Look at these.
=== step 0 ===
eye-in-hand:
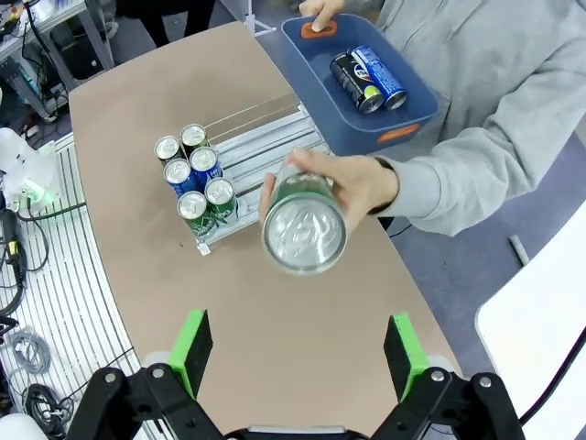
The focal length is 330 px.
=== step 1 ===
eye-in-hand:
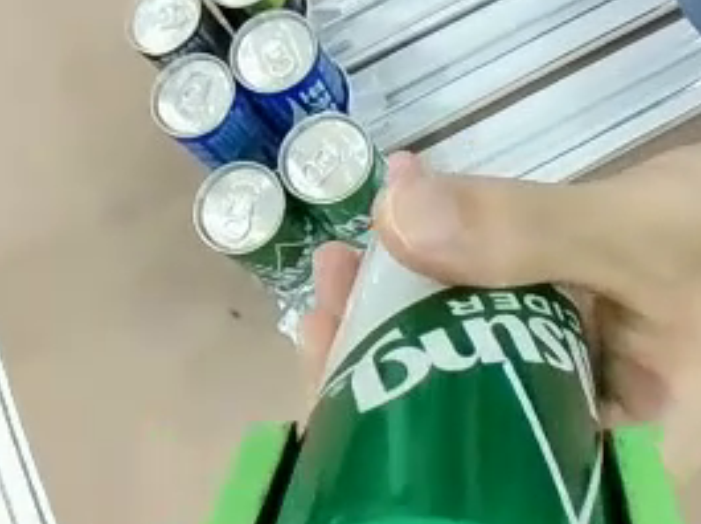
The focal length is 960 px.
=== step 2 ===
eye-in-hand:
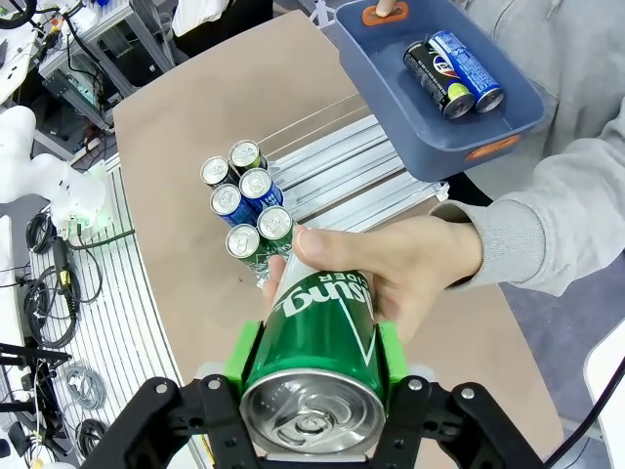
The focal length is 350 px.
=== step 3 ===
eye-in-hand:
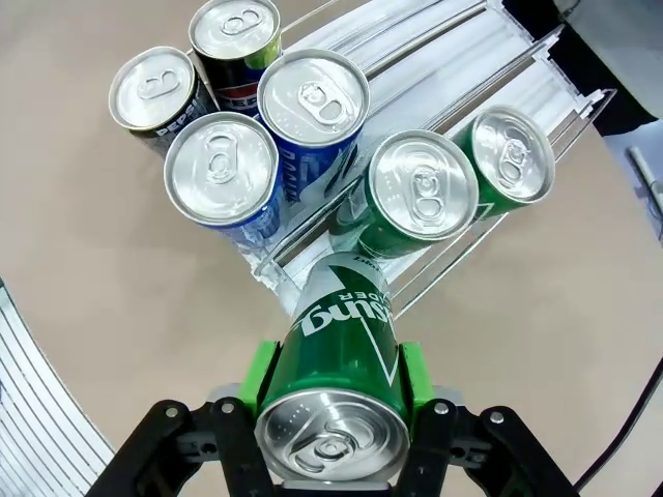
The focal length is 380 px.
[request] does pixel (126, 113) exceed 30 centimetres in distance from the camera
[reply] no
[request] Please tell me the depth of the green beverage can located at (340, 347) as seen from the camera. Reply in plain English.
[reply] Estimated at 11.5 centimetres.
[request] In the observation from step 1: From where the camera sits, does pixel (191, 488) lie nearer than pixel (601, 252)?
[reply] no
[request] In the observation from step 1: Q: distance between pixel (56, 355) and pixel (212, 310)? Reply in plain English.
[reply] They're about 12.8 centimetres apart.
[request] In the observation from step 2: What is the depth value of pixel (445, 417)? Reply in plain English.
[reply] Maybe 9.2 centimetres.
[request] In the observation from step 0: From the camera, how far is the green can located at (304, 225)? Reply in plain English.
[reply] It's roughly 19.4 centimetres from the lens.
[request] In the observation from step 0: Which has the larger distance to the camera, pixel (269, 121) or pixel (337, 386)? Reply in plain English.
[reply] The farther one is pixel (269, 121).
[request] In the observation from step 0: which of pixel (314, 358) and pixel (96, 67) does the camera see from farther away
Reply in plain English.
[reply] Pixel (96, 67) is more distant.
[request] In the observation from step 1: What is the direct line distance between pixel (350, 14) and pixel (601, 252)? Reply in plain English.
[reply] Close to 51.8 centimetres.
